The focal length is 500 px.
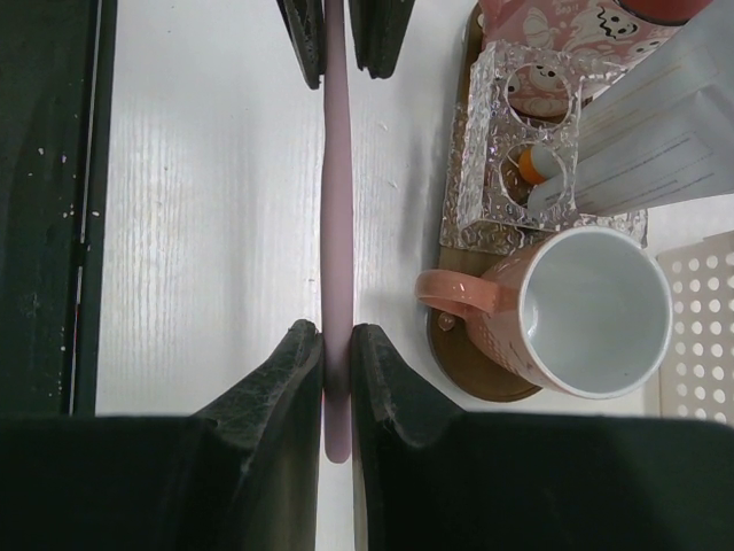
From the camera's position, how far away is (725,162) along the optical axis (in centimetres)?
20.6

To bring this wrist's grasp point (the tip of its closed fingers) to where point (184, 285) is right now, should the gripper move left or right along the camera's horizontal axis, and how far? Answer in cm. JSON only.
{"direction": "left", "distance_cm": 11.3}

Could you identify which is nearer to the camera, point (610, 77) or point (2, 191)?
point (610, 77)

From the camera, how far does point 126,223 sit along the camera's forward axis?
319 mm

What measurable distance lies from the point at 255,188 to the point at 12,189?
154 mm

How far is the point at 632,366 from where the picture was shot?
0.245m

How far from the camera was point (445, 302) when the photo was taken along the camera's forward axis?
26.9 cm

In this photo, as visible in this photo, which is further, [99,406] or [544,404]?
[544,404]

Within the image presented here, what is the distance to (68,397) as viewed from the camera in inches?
11.89

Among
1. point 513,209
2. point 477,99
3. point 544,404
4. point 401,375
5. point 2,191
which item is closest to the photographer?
point 401,375

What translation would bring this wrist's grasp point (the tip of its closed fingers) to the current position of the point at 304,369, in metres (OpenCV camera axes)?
(-0.004, 0.002, -0.047)

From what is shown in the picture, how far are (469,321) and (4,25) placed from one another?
14.13 inches

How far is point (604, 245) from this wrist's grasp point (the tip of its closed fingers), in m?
0.165

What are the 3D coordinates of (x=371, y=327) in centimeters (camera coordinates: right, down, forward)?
(0.1, 1.4, 13.7)

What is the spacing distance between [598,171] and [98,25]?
1.087 ft

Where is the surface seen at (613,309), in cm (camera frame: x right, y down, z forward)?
(13.0, 1.8, 26.7)

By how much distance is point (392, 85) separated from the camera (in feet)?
1.199

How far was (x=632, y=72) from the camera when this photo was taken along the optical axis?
0.244 m

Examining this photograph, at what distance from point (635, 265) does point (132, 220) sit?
0.299 meters

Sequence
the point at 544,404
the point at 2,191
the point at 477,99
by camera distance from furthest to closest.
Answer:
the point at 544,404, the point at 2,191, the point at 477,99

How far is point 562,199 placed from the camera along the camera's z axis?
10.53 inches

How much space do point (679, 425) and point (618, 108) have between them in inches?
10.11

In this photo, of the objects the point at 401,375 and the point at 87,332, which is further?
the point at 87,332

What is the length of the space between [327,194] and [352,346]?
0.041m

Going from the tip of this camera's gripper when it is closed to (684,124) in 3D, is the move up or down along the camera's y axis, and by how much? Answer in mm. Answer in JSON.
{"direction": "up", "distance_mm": 79}

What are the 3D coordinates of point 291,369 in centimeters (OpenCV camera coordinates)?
(-1.6, 1.9, 10.1)

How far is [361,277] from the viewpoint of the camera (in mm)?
347
